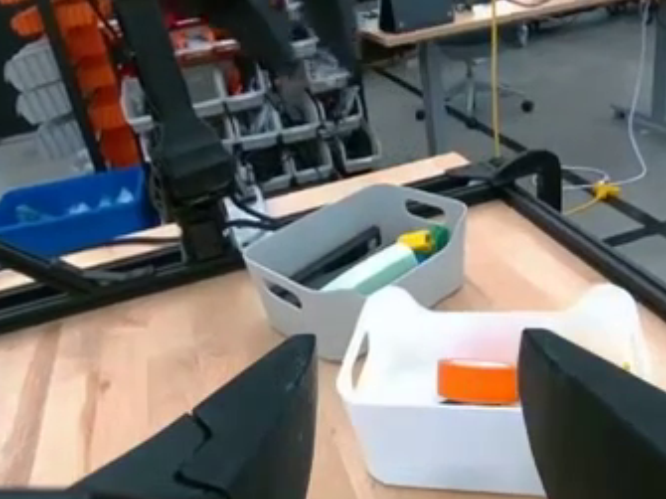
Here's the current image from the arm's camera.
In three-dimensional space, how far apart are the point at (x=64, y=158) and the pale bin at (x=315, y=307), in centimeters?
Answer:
269.0 centimeters
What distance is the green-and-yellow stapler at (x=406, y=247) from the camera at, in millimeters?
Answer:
622 millimeters
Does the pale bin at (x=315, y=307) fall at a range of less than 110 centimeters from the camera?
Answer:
Yes
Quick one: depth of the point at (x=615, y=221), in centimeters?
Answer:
240.2 centimeters
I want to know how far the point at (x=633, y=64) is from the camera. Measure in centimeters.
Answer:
413.0 centimeters
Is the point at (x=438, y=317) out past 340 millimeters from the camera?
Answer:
Yes
